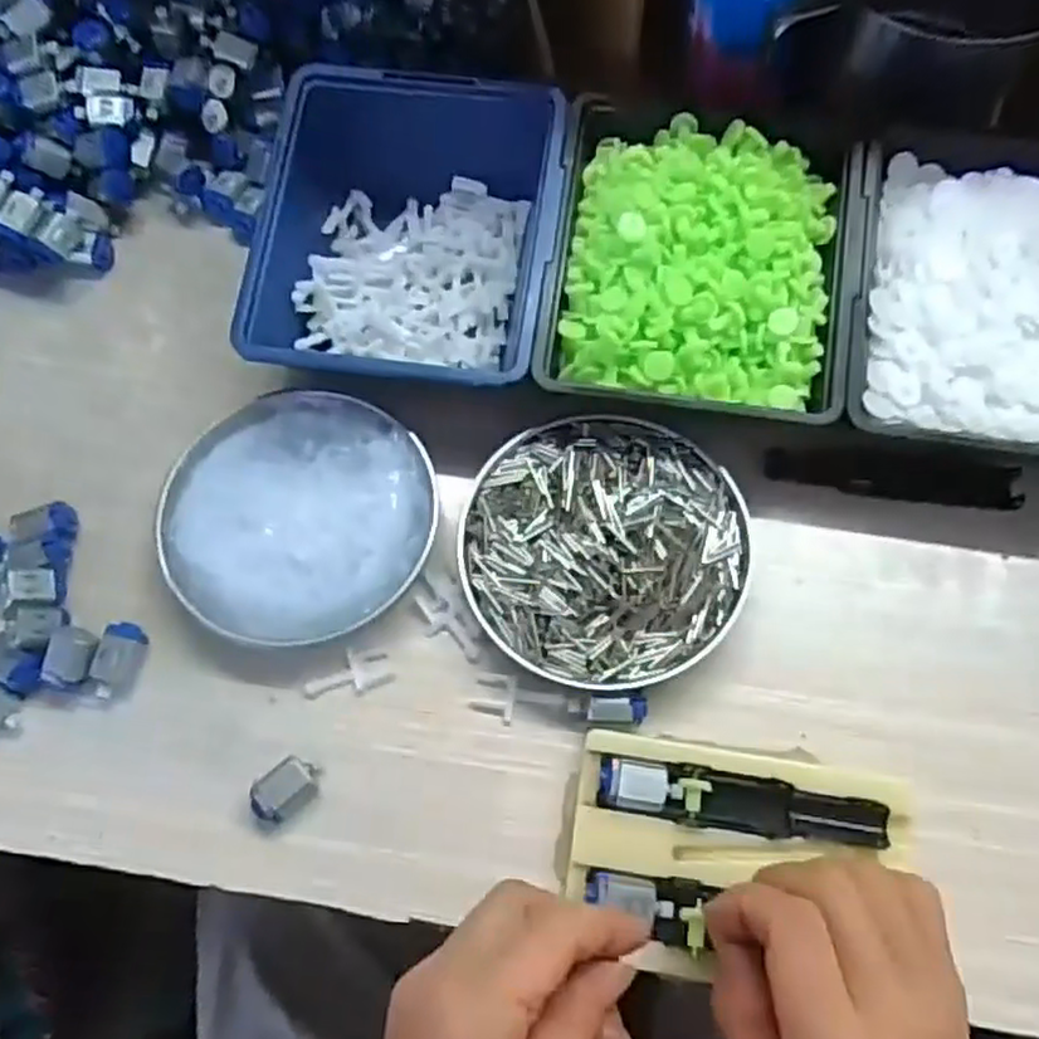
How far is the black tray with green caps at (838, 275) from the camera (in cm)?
42.5
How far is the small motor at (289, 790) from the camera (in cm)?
37.8
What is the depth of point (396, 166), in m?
0.422
